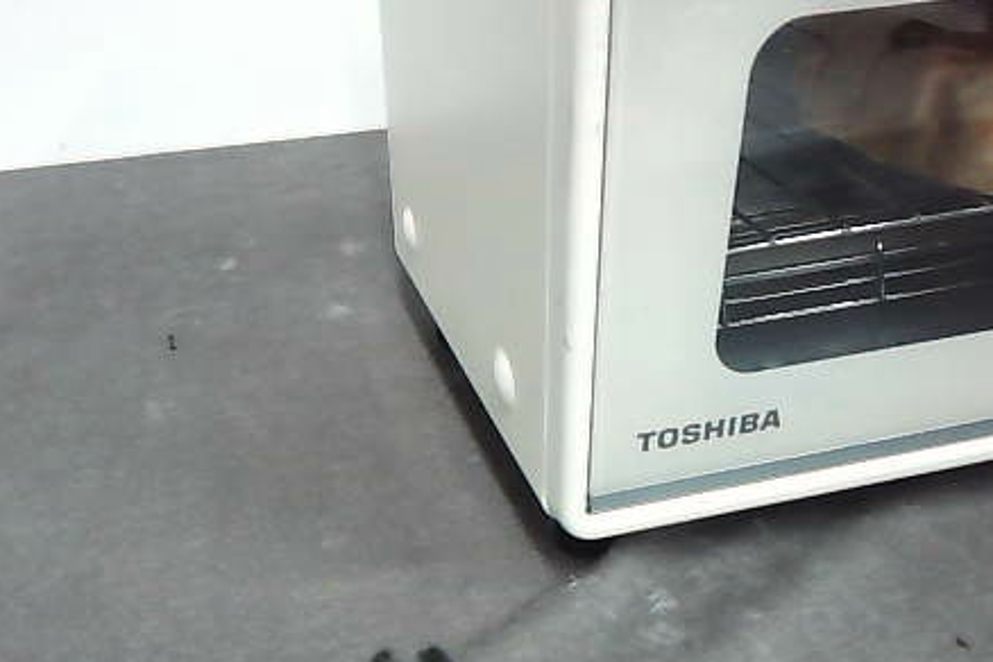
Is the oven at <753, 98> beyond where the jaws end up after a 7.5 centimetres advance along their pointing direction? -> Yes
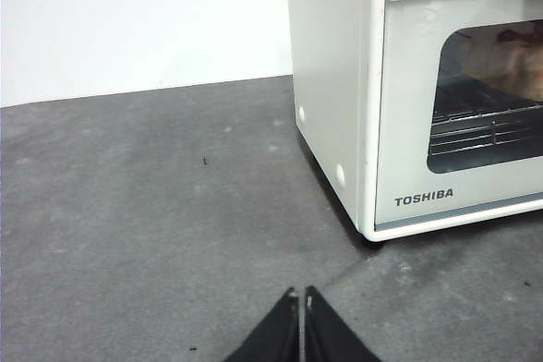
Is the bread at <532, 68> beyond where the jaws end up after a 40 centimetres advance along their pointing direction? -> No
